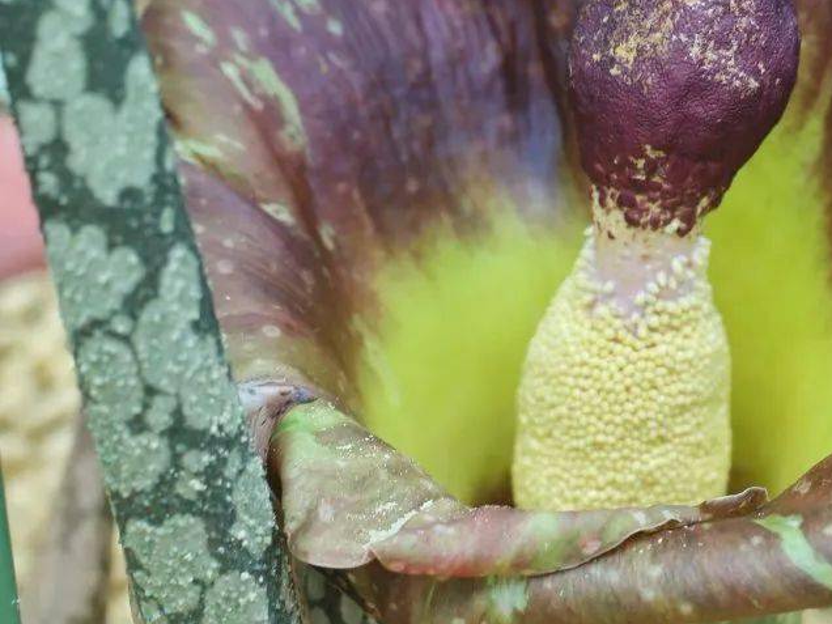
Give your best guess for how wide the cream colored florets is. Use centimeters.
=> 4.1
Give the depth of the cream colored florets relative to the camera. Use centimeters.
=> 66.4
